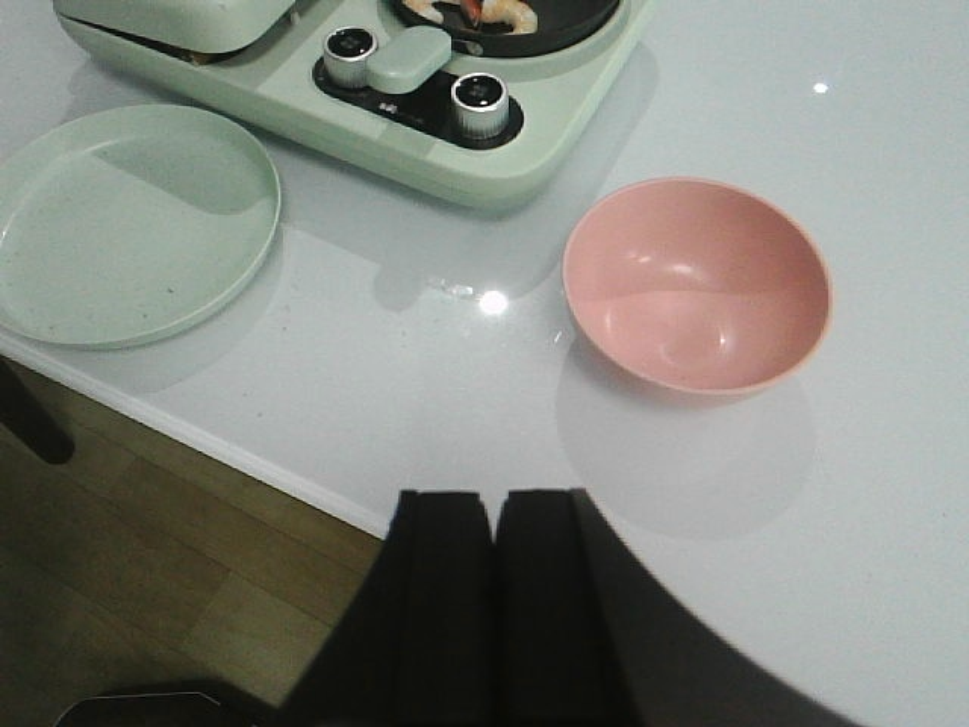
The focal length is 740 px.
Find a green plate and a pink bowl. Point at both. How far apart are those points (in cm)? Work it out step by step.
Green plate: at (140, 211), depth ≈ 47.0 cm
Pink bowl: at (694, 283), depth ≈ 43.0 cm
Offset in the image plane ≈ 33.9 cm
Depth offset = 47.0 − 43.0 = 4.0 cm
Distance = √(offset in the image plane² + depth offset²) = √(33.9² + 4.0²) = 34.1 cm
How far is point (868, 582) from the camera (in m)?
0.358
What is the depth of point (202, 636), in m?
1.088
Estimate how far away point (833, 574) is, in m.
0.360
